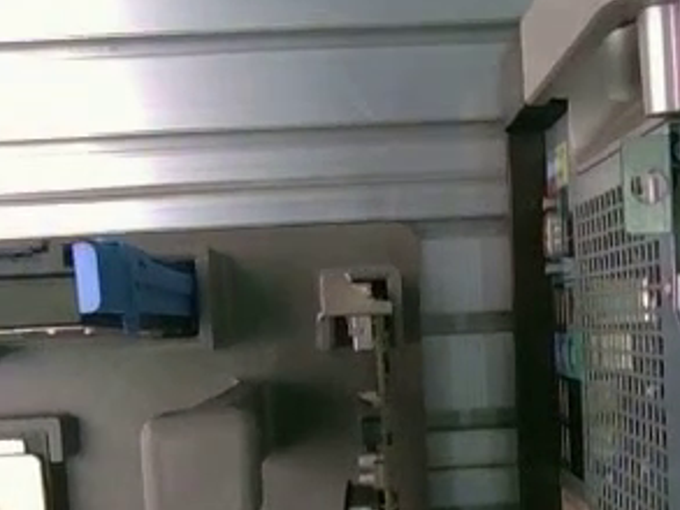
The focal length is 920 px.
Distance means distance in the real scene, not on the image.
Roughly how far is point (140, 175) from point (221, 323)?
7.6 centimetres

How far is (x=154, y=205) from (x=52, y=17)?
0.09 m

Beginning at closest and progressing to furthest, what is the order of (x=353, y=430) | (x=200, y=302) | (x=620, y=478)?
(x=620, y=478), (x=200, y=302), (x=353, y=430)

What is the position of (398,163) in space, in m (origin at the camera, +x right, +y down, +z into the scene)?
(0.024, -0.037, 0.381)

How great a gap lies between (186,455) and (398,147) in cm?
19.0

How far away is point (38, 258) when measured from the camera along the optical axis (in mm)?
225

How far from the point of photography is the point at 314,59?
38.5 centimetres

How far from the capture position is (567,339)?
337 mm

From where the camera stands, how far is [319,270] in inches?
14.71

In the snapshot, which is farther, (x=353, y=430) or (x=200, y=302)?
(x=353, y=430)

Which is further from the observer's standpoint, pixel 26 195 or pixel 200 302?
pixel 26 195

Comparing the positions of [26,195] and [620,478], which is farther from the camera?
[26,195]

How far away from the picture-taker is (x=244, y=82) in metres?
0.39

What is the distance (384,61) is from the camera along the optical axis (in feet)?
1.26

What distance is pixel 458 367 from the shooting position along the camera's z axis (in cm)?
37.5

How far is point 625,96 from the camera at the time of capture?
12.39 inches

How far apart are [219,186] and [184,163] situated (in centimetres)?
1.7

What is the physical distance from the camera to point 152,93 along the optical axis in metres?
0.39

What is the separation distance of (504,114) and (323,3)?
0.09 m

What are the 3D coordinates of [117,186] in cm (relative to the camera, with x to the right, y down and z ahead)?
(-9.1, -2.7, 38.4)

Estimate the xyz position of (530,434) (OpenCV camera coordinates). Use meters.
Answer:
(0.076, 0.072, 0.357)

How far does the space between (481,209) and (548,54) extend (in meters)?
0.10

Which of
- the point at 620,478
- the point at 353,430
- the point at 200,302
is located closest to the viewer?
the point at 620,478
